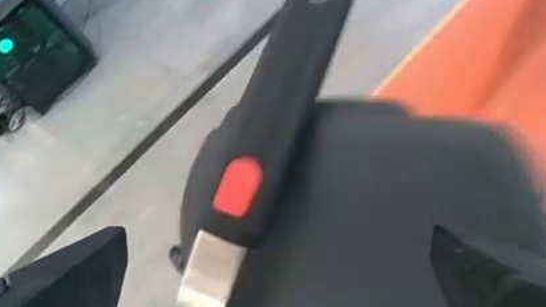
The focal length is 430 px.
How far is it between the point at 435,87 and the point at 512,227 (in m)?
0.12

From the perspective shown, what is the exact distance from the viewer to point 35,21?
2.23 metres

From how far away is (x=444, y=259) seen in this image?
4.07 inches

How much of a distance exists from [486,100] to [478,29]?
1.95 inches

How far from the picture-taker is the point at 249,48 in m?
1.95

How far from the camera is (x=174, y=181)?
1667mm

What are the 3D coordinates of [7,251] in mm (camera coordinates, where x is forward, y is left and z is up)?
(1819, 1186, -438)

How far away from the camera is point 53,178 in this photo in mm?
1988

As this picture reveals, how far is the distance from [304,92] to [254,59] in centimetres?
178.5

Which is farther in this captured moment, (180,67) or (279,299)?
(180,67)

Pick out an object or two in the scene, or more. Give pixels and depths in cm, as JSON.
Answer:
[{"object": "black spatula", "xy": [284, 87], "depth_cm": 15.1}]

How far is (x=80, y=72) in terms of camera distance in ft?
7.99

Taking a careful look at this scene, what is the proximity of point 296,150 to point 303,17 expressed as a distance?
4.6 centimetres

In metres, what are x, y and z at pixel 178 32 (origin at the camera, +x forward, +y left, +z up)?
(2.273, 0.503, 0.639)

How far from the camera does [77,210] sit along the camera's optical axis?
179.5 cm

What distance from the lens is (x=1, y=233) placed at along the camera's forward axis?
1.92m

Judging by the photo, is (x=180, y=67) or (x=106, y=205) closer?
(x=106, y=205)

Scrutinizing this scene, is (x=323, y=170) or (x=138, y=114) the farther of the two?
(x=138, y=114)
